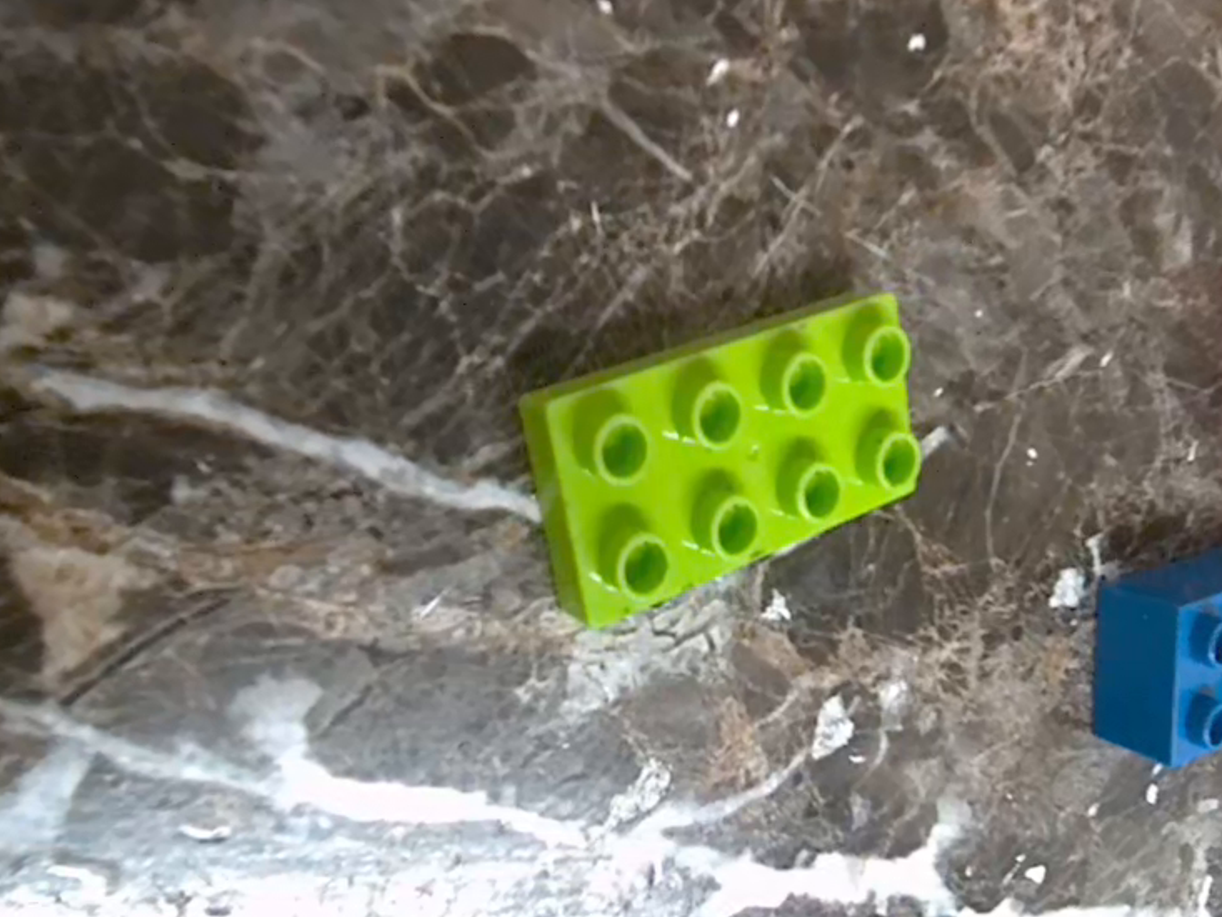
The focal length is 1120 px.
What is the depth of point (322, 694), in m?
0.150
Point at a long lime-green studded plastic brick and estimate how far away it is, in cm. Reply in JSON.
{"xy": [744, 440], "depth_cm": 16.6}
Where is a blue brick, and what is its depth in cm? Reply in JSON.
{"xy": [1201, 627], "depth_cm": 21.8}
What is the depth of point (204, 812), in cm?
14.4
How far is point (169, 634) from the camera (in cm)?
13.8
